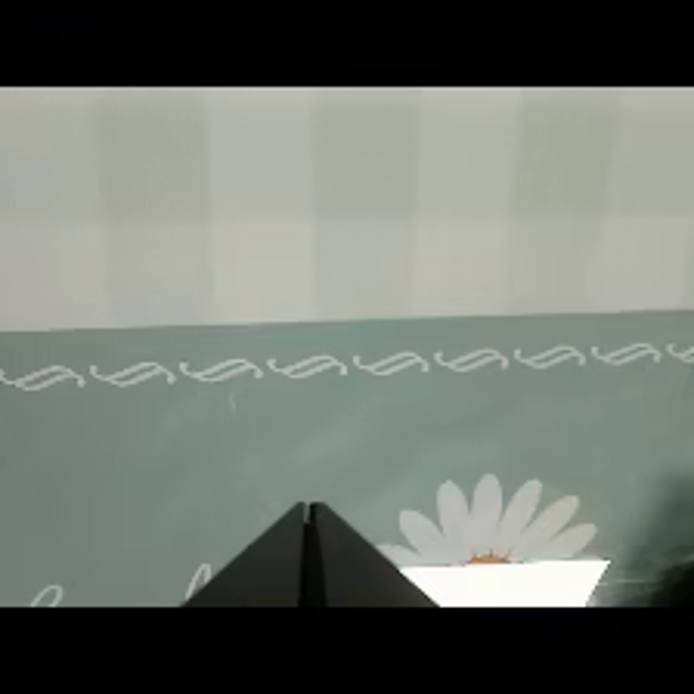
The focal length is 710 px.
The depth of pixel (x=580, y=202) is 296mm.
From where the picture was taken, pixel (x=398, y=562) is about 337mm away.
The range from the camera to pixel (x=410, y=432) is 317mm.
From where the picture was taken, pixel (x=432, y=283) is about 297mm away.
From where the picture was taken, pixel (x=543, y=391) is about 320mm away.
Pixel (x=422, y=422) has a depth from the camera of 317mm.
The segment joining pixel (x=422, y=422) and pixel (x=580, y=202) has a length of 113mm.
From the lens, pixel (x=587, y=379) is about 321mm away.
